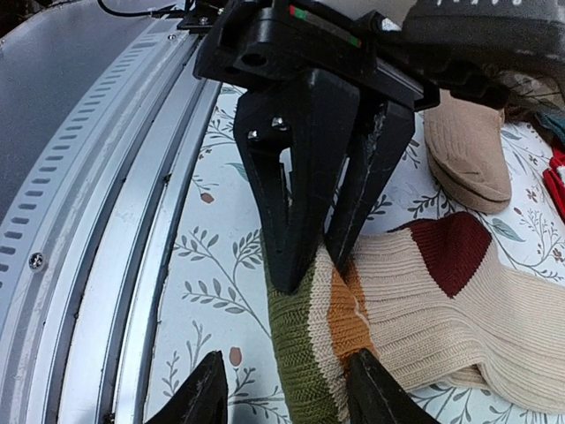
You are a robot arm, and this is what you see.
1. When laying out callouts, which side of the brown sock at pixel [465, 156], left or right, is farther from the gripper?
Right.
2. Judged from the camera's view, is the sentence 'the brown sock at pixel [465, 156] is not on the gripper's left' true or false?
True.
